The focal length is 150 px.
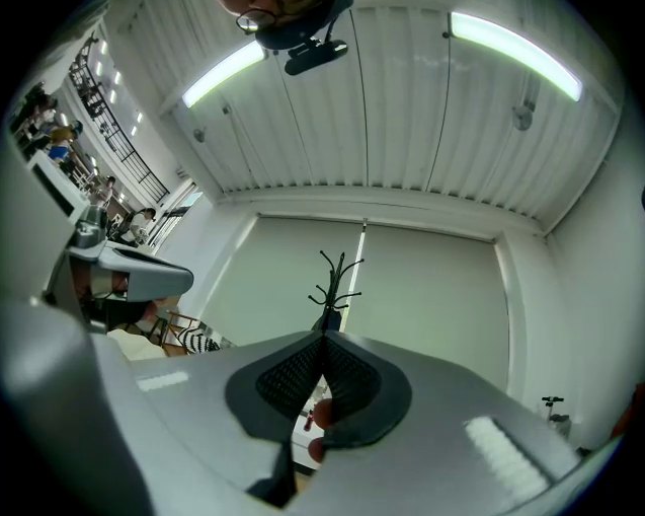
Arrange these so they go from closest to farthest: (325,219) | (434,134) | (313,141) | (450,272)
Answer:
(434,134)
(450,272)
(313,141)
(325,219)

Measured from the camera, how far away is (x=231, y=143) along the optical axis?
155.9 cm

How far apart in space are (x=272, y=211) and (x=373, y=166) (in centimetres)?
148.0

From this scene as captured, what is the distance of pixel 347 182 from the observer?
173.2cm

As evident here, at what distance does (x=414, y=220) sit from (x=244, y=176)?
97.54 inches

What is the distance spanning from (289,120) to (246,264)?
1736 millimetres

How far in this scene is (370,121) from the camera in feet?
3.454

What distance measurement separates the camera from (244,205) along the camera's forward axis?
7.396 ft

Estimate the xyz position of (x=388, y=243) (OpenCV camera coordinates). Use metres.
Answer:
(0.710, -0.151, 1.560)

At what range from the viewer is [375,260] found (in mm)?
1501

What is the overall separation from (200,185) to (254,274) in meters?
2.049

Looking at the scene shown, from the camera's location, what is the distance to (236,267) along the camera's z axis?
1.853 metres

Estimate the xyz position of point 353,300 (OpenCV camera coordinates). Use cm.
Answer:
(28.5, 38.8, 134.4)

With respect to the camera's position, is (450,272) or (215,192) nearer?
(450,272)

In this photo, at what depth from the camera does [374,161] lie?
139.3cm

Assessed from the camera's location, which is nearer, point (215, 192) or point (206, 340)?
point (206, 340)

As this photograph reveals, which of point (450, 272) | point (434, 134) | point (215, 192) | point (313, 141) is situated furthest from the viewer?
point (215, 192)

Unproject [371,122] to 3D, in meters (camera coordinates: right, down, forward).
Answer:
(0.440, -1.221, 1.057)

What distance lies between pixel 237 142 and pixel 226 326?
2.277 m

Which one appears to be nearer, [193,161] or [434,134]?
[434,134]

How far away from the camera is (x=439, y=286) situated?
3.974 ft

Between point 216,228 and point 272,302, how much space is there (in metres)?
1.632

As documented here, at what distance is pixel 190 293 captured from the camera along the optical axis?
1564mm
